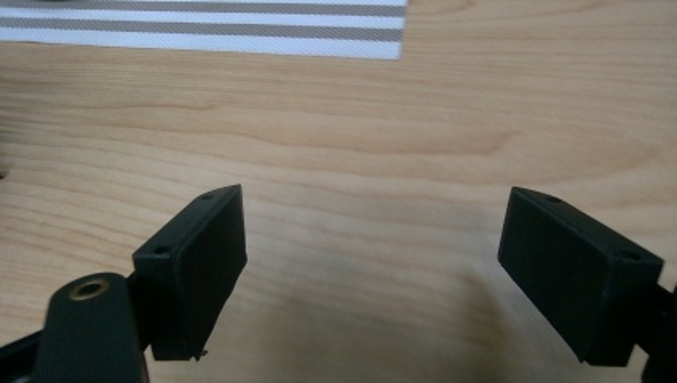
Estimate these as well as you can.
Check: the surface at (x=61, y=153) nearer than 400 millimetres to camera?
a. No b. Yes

b.

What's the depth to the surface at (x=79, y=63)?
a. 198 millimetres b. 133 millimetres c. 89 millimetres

a.

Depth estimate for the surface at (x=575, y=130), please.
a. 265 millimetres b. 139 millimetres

b.

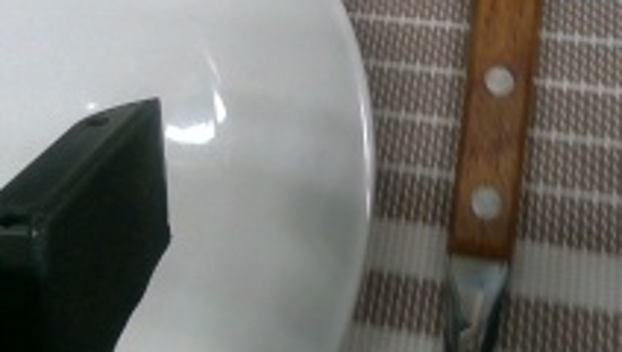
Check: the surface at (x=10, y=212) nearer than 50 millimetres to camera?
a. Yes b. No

b.

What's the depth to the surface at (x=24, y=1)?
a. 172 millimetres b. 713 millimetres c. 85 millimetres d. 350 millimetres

a.

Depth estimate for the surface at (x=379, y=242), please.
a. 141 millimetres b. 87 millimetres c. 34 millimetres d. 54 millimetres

a.

